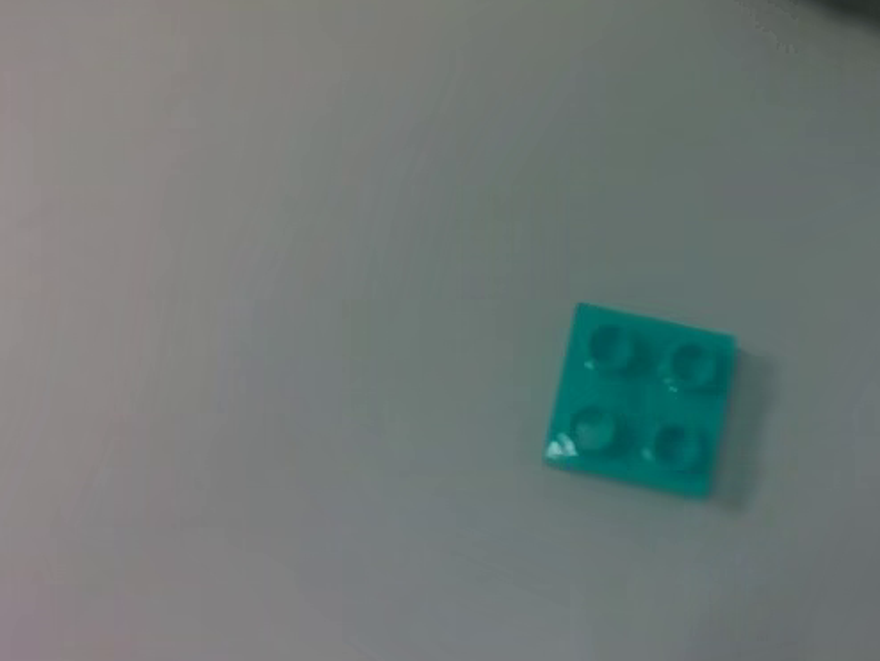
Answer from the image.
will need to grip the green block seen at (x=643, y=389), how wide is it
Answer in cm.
3.3 cm.
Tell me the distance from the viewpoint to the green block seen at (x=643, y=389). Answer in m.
0.208 m.
